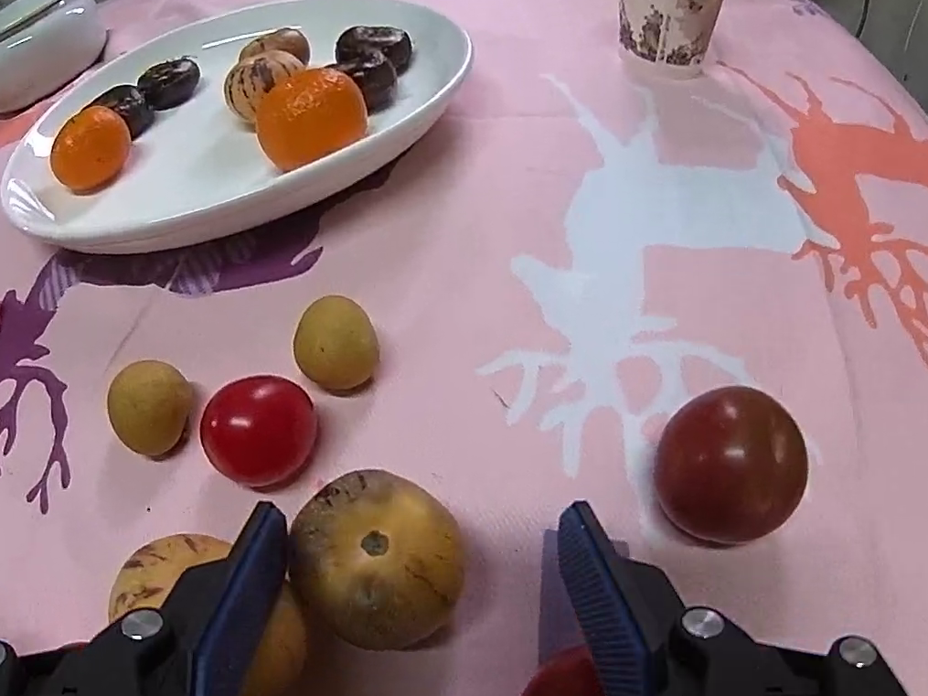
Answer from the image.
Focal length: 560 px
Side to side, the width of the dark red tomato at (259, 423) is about 3.1 cm.
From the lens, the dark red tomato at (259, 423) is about 14.1 cm away.
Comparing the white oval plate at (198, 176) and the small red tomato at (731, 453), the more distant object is the white oval plate.
